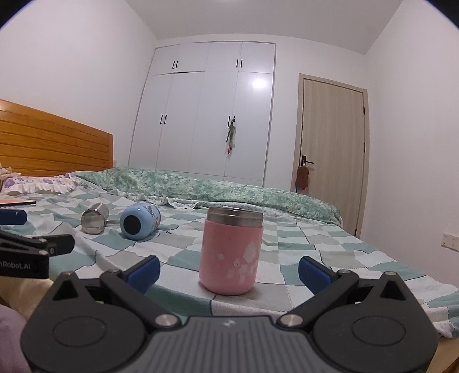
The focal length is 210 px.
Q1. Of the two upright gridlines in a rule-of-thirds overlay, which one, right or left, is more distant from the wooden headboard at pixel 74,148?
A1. Right.

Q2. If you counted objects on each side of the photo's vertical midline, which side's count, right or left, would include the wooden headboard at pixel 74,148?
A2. Left.

